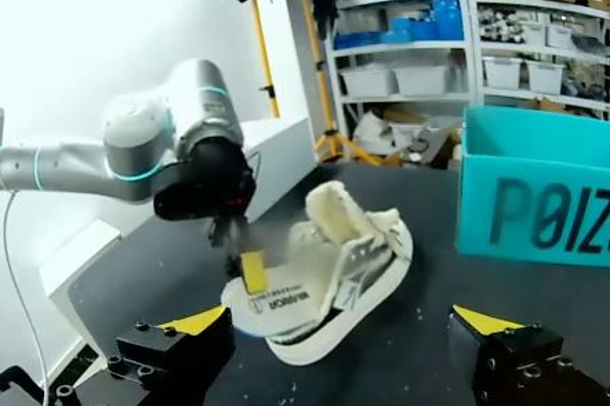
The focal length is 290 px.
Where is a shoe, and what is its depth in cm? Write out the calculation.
Position in the image: (348, 254)
Edges: (288, 243), (366, 314)
Size in pixels = sqrt((366 - 288)^2 + (314 - 243)^2) = 105 px
Physical size: about 12.1 cm
Depth = focal length * physical size / size in pixels = 290 * 12.1 / 105 = 33.4 cm
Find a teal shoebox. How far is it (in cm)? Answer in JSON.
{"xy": [559, 187], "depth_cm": 28.9}
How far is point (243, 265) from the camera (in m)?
0.26
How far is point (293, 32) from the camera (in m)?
2.02
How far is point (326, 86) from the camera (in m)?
2.39
